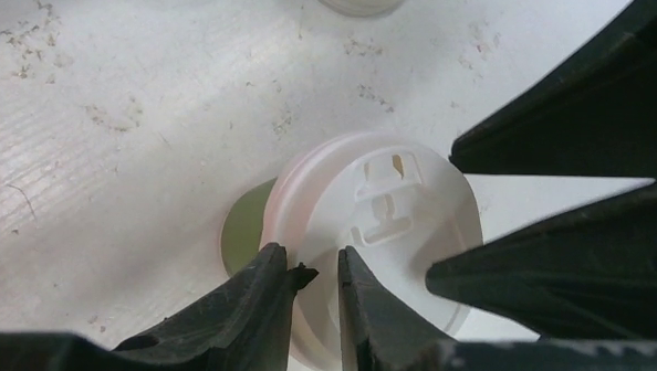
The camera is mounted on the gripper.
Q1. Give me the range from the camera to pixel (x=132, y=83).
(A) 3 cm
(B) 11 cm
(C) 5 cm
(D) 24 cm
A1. (D)

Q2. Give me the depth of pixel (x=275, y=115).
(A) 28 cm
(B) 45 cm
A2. (A)

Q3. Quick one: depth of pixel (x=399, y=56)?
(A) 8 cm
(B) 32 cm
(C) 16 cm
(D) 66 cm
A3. (B)

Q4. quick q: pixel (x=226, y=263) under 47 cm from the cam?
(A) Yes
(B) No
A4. (A)

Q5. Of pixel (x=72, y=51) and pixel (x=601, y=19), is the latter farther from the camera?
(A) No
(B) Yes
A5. (B)

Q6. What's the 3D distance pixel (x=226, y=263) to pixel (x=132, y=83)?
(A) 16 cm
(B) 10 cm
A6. (B)

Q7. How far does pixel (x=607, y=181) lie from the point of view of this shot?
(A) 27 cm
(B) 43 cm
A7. (B)

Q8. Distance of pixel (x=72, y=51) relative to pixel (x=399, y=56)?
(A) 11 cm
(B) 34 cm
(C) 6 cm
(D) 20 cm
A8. (D)

